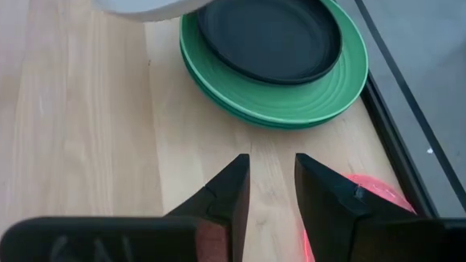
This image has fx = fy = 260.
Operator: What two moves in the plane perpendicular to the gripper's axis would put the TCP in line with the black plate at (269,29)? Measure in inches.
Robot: 0.8 inches right, 1.8 inches up
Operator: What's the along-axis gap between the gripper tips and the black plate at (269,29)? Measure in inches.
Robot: 11.1 inches
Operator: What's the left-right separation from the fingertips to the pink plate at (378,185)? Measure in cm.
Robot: 16.0 centimetres right
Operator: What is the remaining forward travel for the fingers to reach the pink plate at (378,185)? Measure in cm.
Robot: 18.5 centimetres
